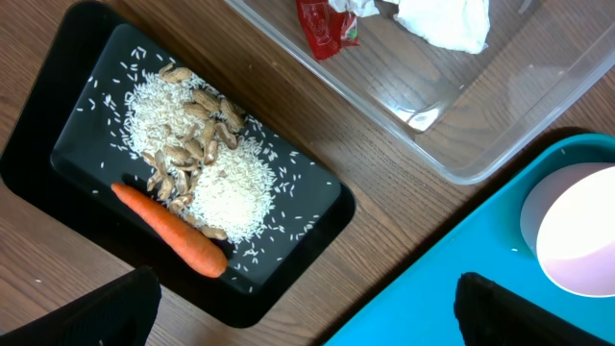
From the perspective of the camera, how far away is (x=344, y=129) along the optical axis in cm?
28.5

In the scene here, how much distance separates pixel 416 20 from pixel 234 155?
0.621 feet

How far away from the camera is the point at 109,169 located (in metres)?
0.303

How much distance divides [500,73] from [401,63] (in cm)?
8.5

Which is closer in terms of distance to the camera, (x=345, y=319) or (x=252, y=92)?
(x=252, y=92)

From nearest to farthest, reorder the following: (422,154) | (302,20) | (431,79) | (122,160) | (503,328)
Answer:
(503,328)
(422,154)
(302,20)
(431,79)
(122,160)

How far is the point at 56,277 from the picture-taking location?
35.0 centimetres

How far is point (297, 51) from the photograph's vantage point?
173 millimetres

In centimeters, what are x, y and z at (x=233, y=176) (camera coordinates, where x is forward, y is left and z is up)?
(29.5, 7.2, -0.3)

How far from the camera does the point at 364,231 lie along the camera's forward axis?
1.036 feet

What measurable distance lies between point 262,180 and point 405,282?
184mm

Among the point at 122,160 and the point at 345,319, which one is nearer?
the point at 122,160

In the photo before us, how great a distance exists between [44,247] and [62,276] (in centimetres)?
3.9

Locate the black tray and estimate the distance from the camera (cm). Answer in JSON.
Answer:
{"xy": [300, 192], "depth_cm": 30.3}

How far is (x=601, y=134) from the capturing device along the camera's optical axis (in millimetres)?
263

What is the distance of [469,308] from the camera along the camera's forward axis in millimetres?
88

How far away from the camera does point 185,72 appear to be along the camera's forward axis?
269mm

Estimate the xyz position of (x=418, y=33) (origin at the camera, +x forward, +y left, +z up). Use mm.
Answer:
(248, -88, 112)
